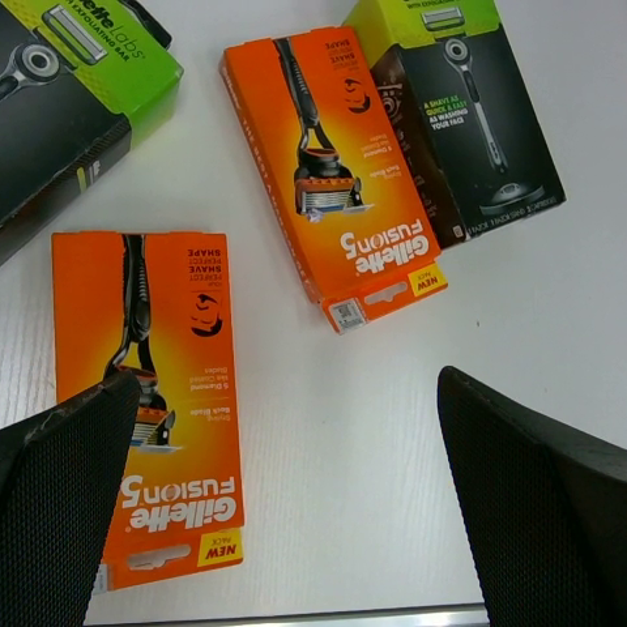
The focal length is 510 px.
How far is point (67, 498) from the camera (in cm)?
10.2
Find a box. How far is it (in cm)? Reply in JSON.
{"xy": [7, 105], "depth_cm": 25.3}
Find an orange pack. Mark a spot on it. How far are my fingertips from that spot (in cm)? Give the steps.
Where the fingertips would meet: pixel (282, 379), depth ≈ 14.9 cm
Orange pack: pixel (143, 306), depth ≈ 29.3 cm
Ahead = object depth - fingertip depth = 29.3 - 14.9 = 14.4 cm
Right of the fingertips ≈ -8.2 cm
Down from the fingertips ≈ -2.4 cm
Straight-line distance = √(ahead² + right² + down²) = √(14.4² + (-8.2)² + (-2.4)²) = 16.7 cm
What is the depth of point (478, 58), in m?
0.35
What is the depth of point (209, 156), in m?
0.34
